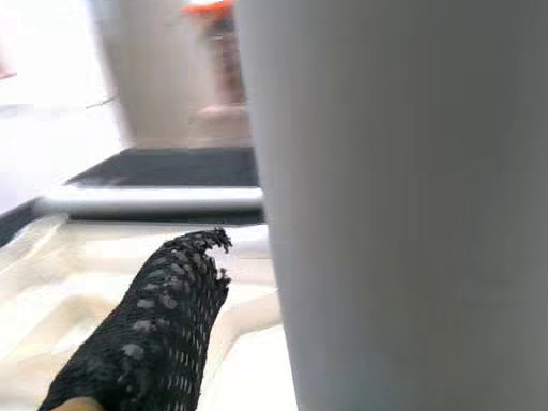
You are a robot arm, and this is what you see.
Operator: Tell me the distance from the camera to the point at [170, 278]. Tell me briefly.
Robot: Looks like 0.076 m.
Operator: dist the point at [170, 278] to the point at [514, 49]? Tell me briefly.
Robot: Roughly 0.062 m in a straight line.
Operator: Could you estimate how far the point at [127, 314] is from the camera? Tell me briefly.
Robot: The camera is 0.067 m from the point at [127, 314].
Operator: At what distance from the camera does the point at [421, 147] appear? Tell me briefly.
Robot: Its depth is about 0.040 m.
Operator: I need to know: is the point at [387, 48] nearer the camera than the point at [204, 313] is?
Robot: Yep.
